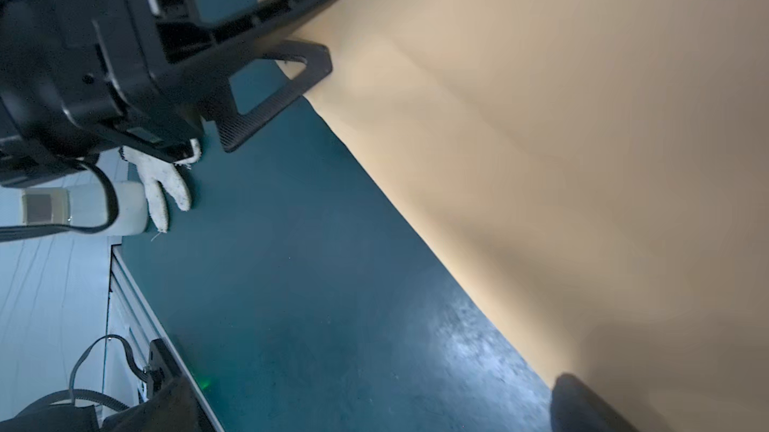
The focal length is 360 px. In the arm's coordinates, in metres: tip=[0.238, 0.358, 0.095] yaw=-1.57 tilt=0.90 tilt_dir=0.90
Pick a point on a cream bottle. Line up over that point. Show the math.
Cream bottle: pixel (87, 208)
Spot straight below the gripper: (498, 326)
Error right in the picture ≈ -0.439 m
Error up in the picture ≈ 0.047 m
Picture right, in the arm's axes = (cos(yaw), sin(yaw)) = (cos(-1.57), sin(-1.57)) = (0.001, -1.000)
Picture up, in the arm's axes = (-sin(yaw), cos(yaw)) = (1.000, 0.001)
Move = error right × picture right + error up × picture up = -0.439 × (0.001, -1.000) + 0.047 × (1.000, 0.001) = (0.047, 0.439) m
Goal = tip + move = (0.238, 0.358) + (0.047, 0.439) = (0.285, 0.797) m
Distance to move = √(0.047² + 0.439²) = 0.442 m
Lined up before moving (within 0.02 m)? 0.442 ≥ 0.02, so no
